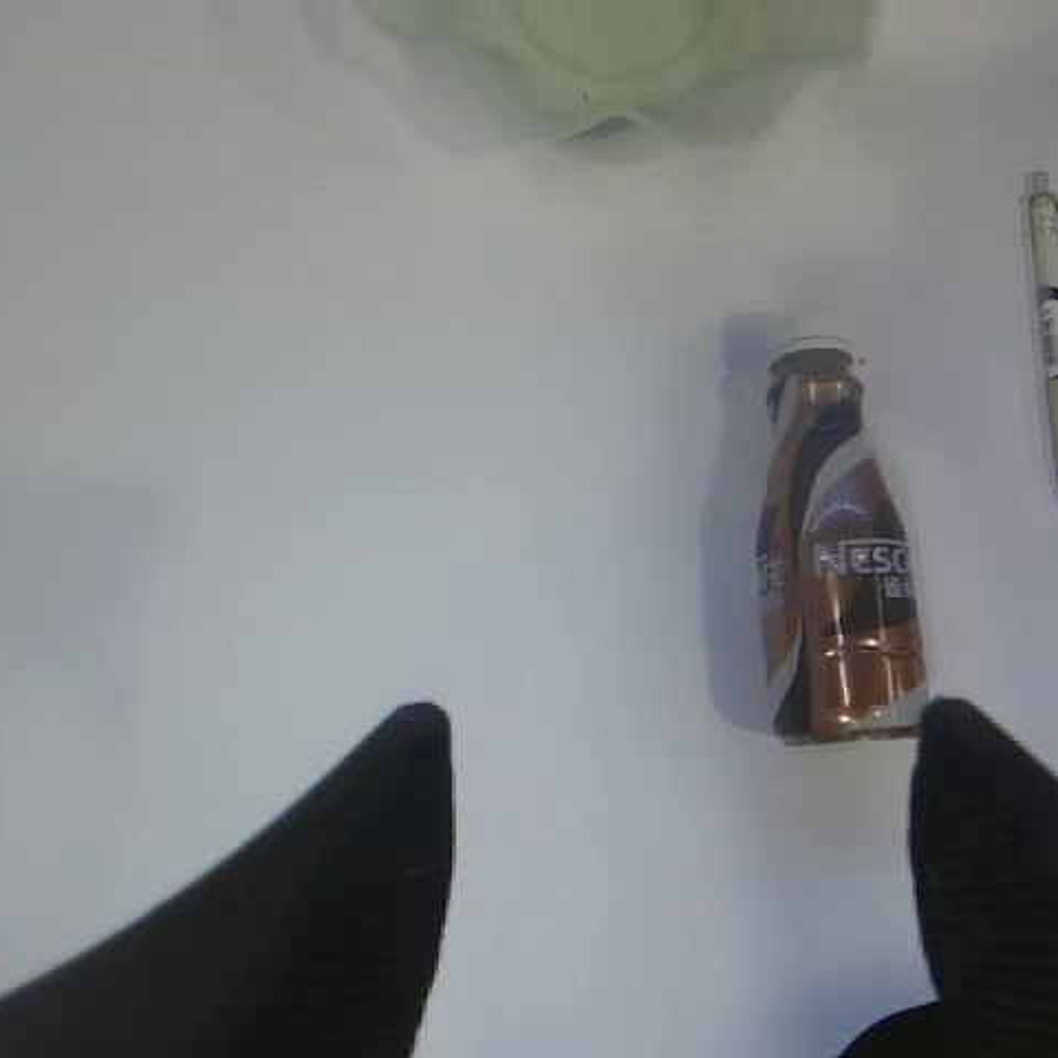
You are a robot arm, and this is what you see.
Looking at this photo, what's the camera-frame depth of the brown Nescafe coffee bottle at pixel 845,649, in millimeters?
About 378 mm.
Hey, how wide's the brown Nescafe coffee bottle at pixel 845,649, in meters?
0.055 m, roughly.
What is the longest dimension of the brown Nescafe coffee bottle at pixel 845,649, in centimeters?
It measures roughly 15.3 cm.
